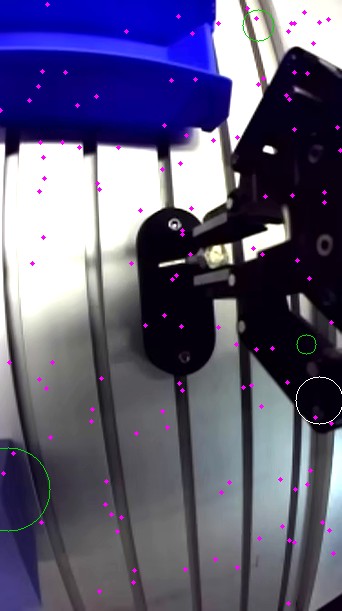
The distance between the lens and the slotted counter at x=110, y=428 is 21 cm.
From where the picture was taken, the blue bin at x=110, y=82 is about 15 cm away.
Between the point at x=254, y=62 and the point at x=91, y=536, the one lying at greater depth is the point at x=254, y=62.
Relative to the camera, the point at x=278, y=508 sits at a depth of 26 cm.
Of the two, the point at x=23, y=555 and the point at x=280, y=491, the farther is the point at x=280, y=491.
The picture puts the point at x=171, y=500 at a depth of 22 cm.
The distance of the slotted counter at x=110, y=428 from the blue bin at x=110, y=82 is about 20 cm.
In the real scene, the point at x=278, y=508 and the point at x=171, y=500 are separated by 11 cm, point to point.
